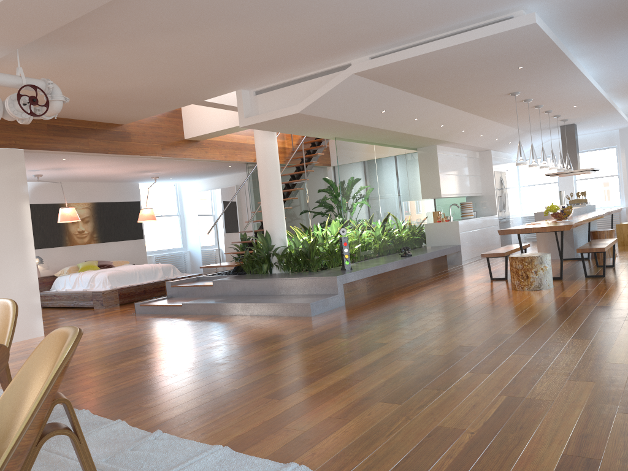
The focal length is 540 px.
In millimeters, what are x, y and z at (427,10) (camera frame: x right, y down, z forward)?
(952, -1887, 4553)

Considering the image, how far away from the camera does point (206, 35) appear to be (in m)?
4.62

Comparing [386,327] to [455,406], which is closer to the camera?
[455,406]

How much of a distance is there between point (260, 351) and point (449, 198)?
802 cm

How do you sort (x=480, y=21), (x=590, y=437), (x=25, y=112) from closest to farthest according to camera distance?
(x=590, y=437) → (x=25, y=112) → (x=480, y=21)

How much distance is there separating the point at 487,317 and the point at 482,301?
2.97 feet

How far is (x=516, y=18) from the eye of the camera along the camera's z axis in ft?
15.3

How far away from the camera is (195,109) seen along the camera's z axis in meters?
8.50

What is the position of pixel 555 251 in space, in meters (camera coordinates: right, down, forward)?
(4.16, 0.27, 9.36)

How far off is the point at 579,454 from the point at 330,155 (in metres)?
10.4

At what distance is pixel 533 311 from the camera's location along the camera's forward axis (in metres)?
5.07

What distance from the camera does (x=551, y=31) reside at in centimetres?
512

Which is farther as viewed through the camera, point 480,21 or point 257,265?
point 257,265

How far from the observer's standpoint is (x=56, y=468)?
8.33ft

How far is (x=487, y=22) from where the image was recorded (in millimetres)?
4946

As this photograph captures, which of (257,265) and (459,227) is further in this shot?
(459,227)

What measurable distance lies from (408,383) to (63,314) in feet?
22.9

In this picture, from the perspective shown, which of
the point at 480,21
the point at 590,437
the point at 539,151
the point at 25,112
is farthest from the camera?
the point at 539,151

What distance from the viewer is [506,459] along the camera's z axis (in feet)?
7.19

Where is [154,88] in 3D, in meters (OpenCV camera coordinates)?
(-1.78, -1.64, 6.05)

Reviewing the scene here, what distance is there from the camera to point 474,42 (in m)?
4.98

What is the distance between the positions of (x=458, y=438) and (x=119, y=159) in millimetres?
7531

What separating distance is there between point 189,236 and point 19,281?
23.2ft
